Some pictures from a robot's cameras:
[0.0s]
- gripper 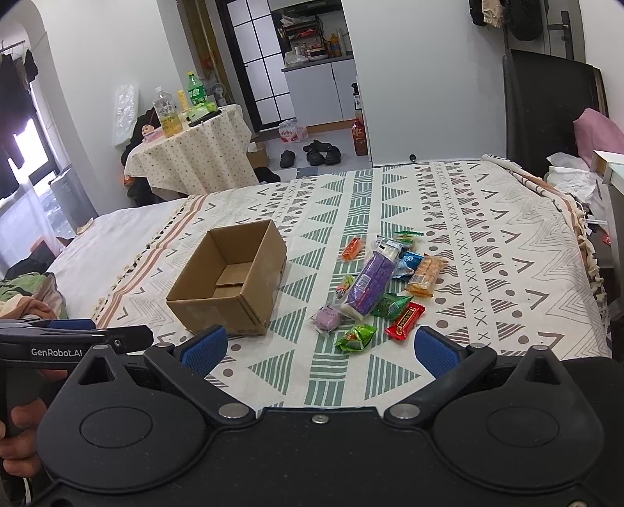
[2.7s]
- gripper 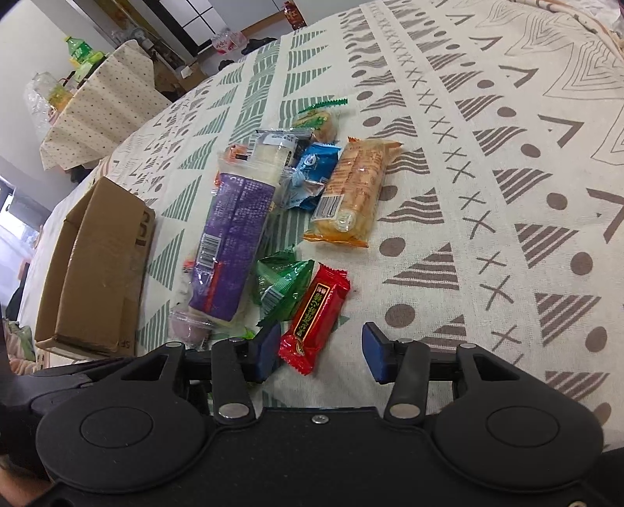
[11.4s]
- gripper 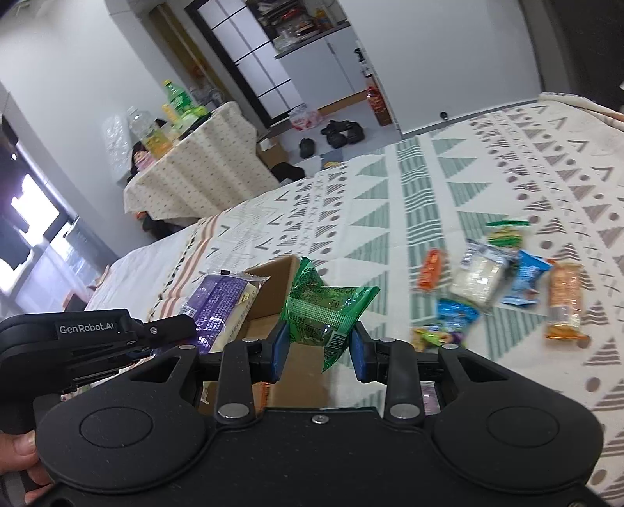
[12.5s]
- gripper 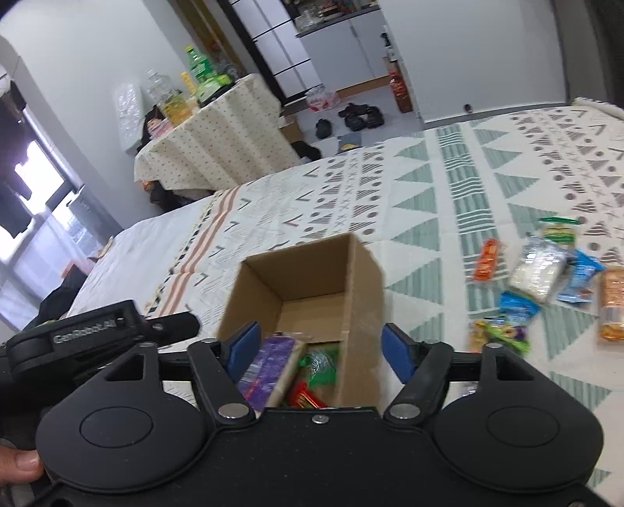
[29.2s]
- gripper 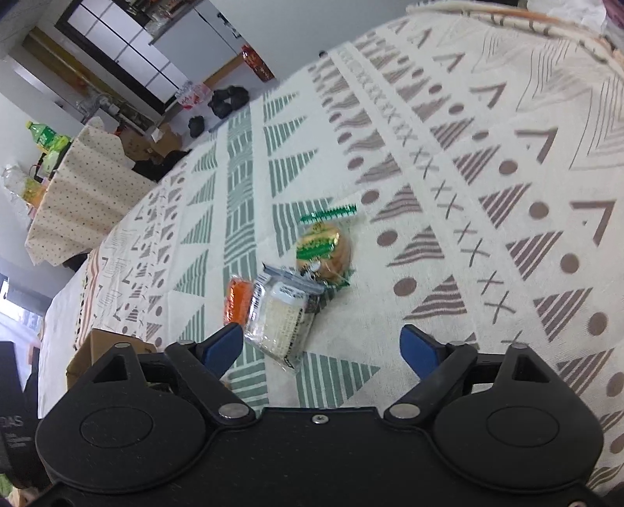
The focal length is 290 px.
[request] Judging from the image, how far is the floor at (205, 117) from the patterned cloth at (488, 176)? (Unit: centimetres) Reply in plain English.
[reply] My estimate is 211.7 centimeters.
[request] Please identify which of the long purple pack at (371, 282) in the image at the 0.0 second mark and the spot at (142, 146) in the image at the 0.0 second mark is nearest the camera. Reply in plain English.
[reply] The nearer one is the long purple pack at (371, 282) in the image at the 0.0 second mark.
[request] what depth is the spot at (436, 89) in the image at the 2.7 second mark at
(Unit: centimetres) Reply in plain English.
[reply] It's about 23.3 centimeters away.
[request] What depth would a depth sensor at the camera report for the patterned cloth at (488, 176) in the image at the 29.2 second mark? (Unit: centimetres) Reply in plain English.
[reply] It's 20.2 centimeters away.
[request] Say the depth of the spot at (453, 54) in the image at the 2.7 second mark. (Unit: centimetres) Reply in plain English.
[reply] The camera is 24.0 centimeters from the spot at (453, 54) in the image at the 2.7 second mark.
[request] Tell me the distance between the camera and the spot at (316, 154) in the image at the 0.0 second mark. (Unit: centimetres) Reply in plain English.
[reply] Maybe 213.0 centimeters.
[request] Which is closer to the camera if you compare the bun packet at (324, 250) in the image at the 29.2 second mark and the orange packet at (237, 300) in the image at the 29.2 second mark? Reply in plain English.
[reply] Going with the bun packet.
